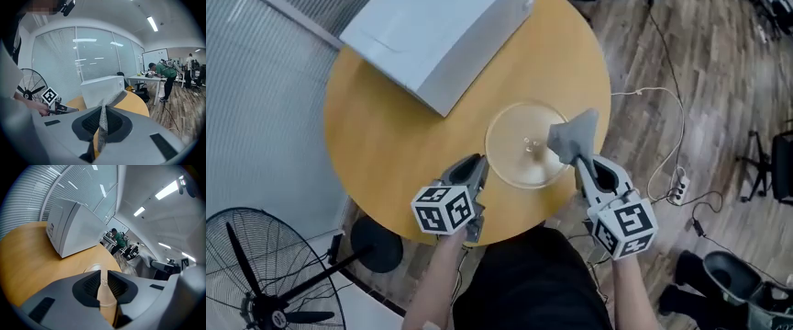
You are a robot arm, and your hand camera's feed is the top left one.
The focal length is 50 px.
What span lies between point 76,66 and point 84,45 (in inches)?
20.39

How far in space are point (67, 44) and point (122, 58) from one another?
1530mm

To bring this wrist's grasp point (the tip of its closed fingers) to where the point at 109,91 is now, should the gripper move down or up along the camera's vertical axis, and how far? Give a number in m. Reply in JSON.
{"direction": "down", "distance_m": 0.038}

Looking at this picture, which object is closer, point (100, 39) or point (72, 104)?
point (72, 104)

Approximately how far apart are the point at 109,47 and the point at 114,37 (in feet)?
1.687

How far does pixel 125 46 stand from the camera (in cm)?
147.7

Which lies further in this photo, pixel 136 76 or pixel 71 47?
pixel 136 76

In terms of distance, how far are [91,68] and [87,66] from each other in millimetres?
93

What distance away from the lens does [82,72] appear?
949mm

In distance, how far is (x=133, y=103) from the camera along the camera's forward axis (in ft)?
1.337

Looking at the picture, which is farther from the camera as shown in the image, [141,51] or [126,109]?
[141,51]

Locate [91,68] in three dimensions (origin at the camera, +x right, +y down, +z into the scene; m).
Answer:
(-0.243, -0.307, 1.031)

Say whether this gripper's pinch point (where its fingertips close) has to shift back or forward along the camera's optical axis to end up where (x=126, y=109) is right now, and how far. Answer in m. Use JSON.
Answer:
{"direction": "forward", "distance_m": 0.260}

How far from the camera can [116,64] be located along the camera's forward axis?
4.369ft

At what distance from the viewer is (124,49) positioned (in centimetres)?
145.5

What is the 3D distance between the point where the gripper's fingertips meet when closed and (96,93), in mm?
336

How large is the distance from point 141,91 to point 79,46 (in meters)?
1.766

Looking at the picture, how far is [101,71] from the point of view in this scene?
1.140 metres

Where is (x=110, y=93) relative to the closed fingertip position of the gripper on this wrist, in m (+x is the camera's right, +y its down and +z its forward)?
(0.087, 0.057, 0.378)

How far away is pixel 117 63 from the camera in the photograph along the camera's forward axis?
1.340 metres

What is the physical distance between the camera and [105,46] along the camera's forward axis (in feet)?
3.682

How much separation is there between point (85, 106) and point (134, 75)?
6.247ft

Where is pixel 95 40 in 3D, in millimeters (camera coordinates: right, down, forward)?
(-187, -1025, 988)

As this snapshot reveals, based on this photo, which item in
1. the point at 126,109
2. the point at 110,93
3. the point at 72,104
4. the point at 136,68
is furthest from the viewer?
the point at 136,68

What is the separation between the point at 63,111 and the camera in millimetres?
176

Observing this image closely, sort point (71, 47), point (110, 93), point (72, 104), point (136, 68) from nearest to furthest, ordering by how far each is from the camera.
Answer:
point (110, 93)
point (72, 104)
point (71, 47)
point (136, 68)

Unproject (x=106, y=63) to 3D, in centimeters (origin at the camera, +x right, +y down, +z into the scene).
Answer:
(10.2, -49.5, 118.6)
